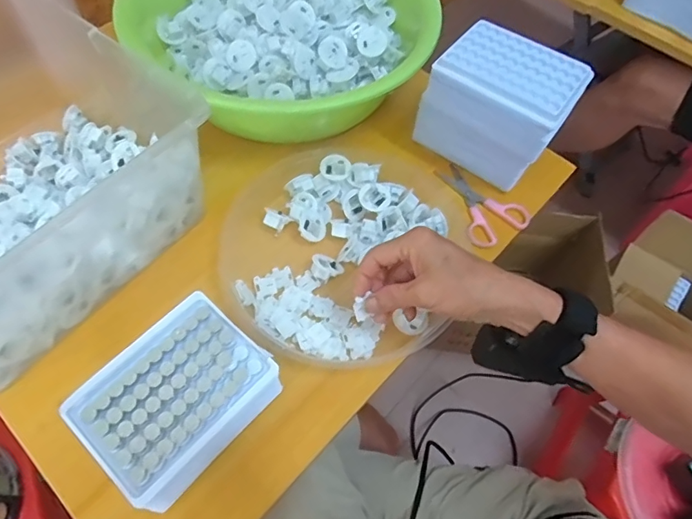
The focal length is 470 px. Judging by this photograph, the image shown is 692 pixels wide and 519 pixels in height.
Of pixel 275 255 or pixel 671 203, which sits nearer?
pixel 275 255

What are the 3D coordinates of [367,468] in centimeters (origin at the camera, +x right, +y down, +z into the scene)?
(2.2, 21.3, 48.3)

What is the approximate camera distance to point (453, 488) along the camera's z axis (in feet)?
1.505

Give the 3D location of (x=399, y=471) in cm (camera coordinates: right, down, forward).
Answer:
(5.5, 21.9, 48.8)

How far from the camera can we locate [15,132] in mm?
577

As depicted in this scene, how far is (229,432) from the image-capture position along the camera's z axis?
37.5 cm

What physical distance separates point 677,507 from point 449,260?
50.3cm

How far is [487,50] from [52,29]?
0.446 m

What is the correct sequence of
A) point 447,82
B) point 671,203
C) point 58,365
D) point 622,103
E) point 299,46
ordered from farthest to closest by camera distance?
point 671,203 > point 622,103 > point 299,46 > point 447,82 > point 58,365

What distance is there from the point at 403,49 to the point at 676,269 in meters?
0.711

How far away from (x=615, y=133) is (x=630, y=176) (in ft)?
0.906

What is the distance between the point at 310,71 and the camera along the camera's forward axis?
50.6 centimetres

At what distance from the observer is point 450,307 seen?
1.151ft

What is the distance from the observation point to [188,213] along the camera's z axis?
18.43 inches

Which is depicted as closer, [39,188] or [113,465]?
[113,465]

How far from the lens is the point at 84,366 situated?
1.376 feet

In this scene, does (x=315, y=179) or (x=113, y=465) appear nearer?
(x=113, y=465)

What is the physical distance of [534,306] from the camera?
0.334 meters

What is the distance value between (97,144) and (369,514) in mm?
453

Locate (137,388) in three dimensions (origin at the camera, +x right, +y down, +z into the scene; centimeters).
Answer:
(-15.3, 9.5, 34.9)

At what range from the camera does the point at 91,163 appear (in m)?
0.475

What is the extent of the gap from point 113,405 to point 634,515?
24.08 inches

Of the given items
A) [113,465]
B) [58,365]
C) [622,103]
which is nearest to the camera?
[113,465]
